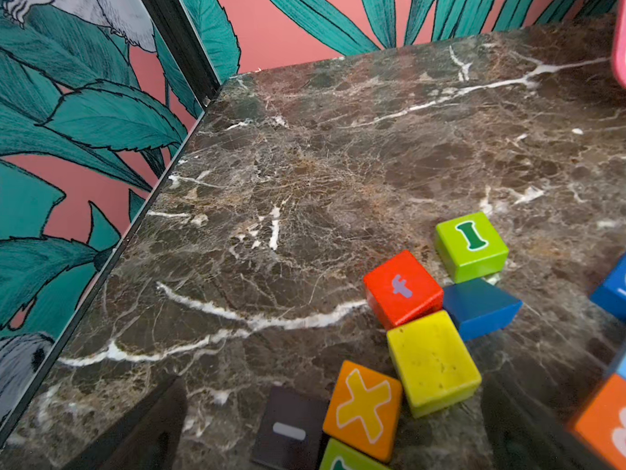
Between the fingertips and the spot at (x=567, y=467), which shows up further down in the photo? the spot at (x=567, y=467)
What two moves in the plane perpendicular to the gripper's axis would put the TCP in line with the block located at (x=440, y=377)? 43 mm right and 20 mm down
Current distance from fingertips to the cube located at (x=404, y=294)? 63 mm
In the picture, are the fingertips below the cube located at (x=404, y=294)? yes
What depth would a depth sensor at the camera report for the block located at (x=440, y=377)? 122 mm
